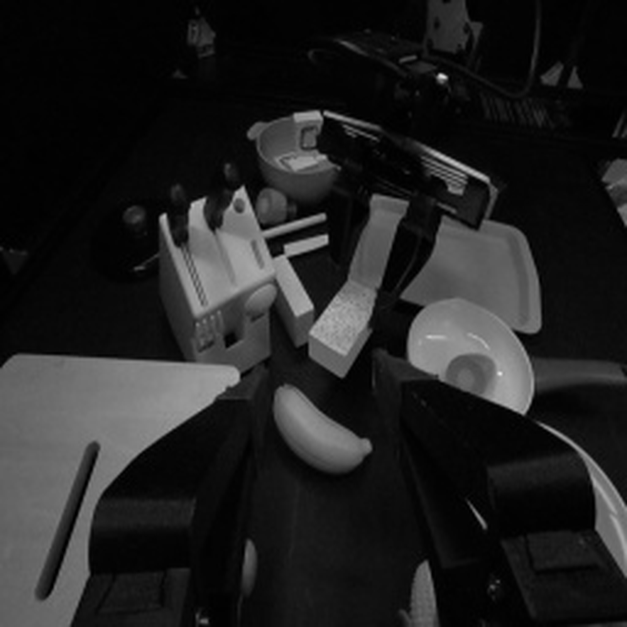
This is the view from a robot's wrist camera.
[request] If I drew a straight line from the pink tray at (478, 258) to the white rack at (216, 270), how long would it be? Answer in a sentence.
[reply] The pink tray at (478, 258) and the white rack at (216, 270) are 363 mm apart.
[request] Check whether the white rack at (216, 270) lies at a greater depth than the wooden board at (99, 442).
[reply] Yes
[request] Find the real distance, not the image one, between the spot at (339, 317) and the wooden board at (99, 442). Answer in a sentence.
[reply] The distance separating the spot at (339, 317) and the wooden board at (99, 442) is roughly 204 mm.
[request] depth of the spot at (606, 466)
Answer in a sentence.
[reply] The spot at (606, 466) has a depth from the camera of 355 mm.
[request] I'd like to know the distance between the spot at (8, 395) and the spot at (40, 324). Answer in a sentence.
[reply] Measured in 3D, the distance from the spot at (8, 395) to the spot at (40, 324) is 217 mm.
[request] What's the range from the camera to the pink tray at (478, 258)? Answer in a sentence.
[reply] The pink tray at (478, 258) lies at roughly 512 mm from the camera.
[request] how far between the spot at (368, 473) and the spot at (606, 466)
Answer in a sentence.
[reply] The distance of the spot at (368, 473) from the spot at (606, 466) is about 225 mm.
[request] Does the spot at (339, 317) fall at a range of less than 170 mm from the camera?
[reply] No
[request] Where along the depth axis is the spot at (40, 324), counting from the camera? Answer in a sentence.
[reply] Along the camera's viewing axis, the spot at (40, 324) is 419 mm out.
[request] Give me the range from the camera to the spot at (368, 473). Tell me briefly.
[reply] The scene depth at the spot at (368, 473) is 337 mm.
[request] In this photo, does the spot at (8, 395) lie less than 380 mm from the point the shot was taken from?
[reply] Yes
